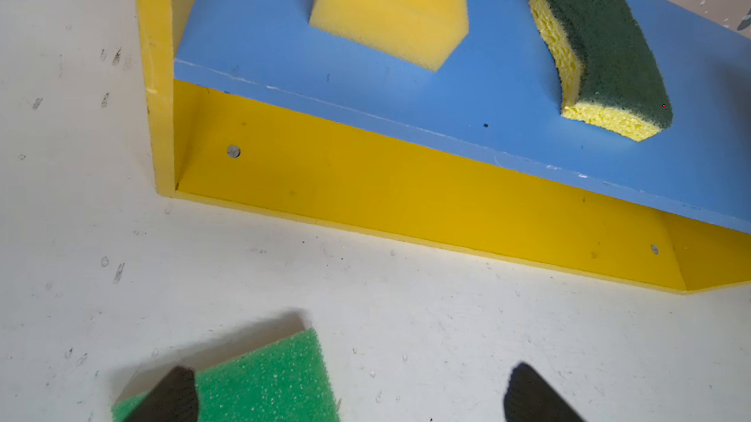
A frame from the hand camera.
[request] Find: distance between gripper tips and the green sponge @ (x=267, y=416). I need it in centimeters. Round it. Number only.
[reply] 17
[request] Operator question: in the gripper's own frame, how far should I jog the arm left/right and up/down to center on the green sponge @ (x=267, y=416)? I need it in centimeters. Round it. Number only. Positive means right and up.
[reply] -4, -14
